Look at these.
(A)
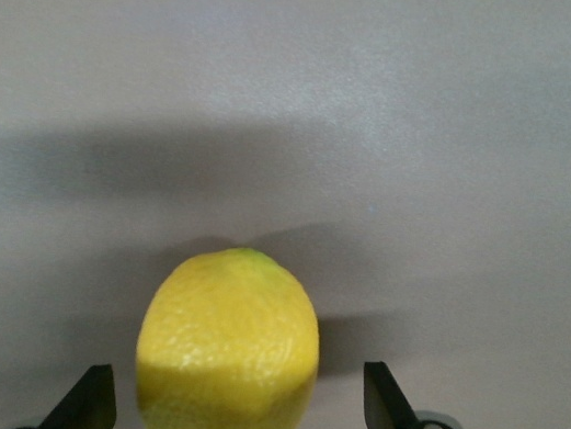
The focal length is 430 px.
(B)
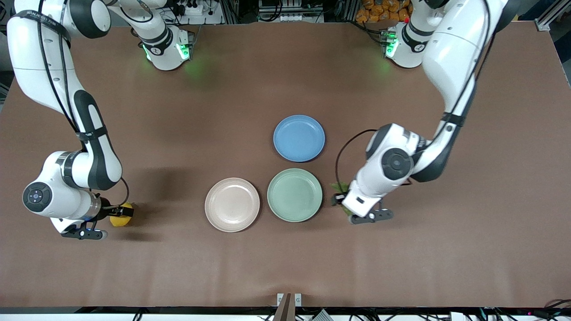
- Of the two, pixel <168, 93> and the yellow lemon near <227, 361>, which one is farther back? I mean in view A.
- pixel <168, 93>
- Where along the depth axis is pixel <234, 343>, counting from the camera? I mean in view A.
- 12.7 cm
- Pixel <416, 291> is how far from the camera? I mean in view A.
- 18.7 cm
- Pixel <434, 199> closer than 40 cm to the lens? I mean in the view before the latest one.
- yes
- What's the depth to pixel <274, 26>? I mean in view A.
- 16.5 cm
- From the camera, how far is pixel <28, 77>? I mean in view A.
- 16.1 cm
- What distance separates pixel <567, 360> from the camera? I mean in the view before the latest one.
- 19.8 cm
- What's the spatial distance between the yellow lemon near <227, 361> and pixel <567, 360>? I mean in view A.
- 16.5 cm
